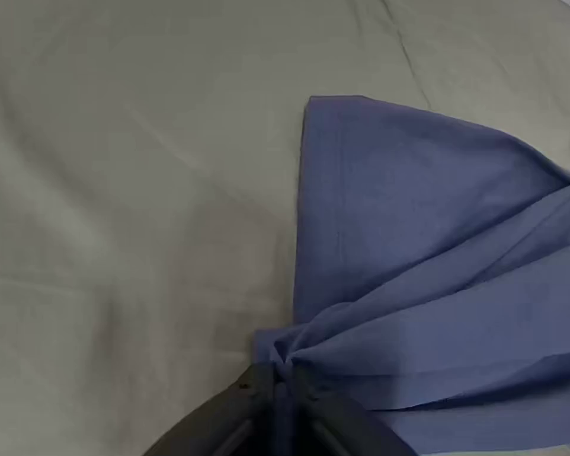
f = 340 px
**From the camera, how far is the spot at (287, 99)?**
17.5 centimetres

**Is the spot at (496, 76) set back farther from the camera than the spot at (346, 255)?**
yes

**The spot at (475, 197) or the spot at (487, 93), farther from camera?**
the spot at (487, 93)

